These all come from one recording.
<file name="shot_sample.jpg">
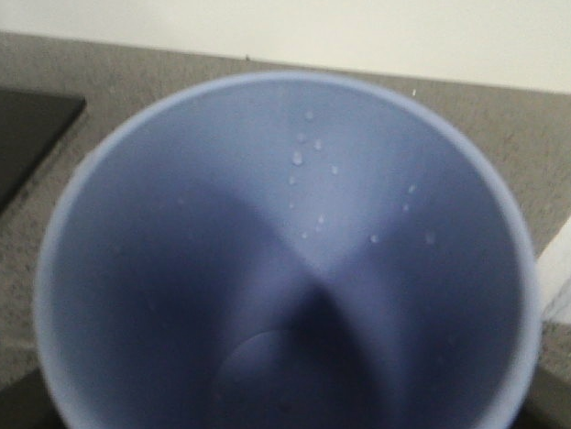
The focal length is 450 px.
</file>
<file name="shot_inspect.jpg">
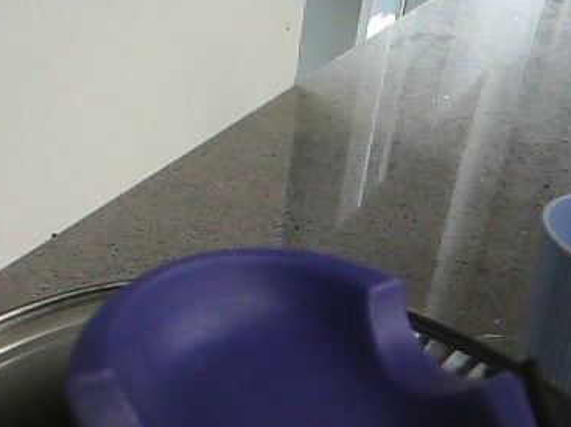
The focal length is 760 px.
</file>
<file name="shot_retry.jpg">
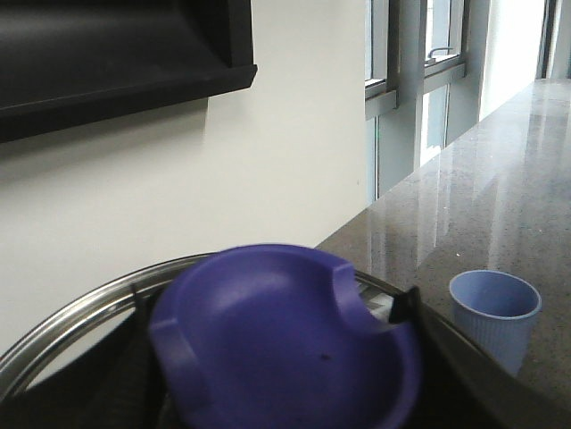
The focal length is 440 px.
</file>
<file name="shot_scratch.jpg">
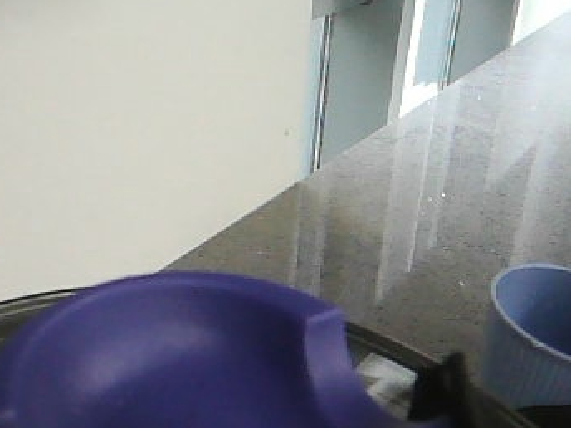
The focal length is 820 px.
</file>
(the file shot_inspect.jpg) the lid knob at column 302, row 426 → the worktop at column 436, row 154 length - 55.7 cm
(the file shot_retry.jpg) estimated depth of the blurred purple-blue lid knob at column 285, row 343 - 9.6 cm
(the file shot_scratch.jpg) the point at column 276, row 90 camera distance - 76.9 cm
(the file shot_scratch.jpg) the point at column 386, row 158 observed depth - 93.5 cm
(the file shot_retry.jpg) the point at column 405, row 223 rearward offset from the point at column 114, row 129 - 39.1 cm
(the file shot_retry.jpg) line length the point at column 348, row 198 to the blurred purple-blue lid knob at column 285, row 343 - 74.1 cm
